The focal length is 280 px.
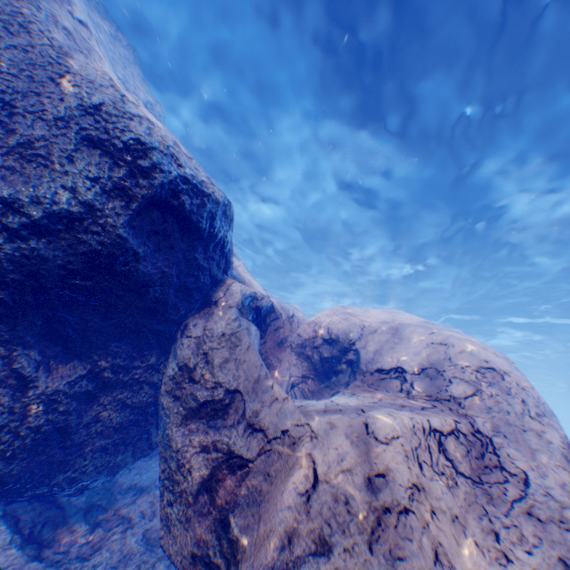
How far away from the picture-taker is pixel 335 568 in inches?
97.3

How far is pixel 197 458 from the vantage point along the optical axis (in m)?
3.65

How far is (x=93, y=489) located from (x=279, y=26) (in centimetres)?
1121

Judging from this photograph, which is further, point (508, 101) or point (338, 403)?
point (508, 101)

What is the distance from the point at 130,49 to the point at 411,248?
14.0 m

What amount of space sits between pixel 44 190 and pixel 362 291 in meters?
20.5

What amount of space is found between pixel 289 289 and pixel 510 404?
2109 cm

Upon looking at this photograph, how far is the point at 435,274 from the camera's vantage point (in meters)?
17.0

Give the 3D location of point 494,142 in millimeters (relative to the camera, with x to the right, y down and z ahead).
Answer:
(6583, -4459, 8945)

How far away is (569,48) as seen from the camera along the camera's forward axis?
655 centimetres

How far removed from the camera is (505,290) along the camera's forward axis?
55.0ft

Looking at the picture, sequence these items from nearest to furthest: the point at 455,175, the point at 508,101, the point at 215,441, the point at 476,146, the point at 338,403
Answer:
the point at 215,441
the point at 338,403
the point at 508,101
the point at 476,146
the point at 455,175

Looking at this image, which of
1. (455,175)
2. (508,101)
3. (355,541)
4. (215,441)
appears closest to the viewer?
(355,541)

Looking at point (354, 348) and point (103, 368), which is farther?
point (354, 348)

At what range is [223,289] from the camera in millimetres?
4953

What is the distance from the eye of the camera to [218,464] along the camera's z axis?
3.61 metres

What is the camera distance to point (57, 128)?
3291mm

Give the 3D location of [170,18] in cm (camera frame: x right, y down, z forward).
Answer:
(-317, -739, 790)

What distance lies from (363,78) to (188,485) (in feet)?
33.4

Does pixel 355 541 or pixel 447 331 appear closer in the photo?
pixel 355 541

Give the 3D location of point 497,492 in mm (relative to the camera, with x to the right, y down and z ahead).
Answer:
(2380, 2320, 3193)

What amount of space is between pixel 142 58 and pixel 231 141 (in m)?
3.62

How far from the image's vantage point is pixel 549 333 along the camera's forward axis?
20.7 metres
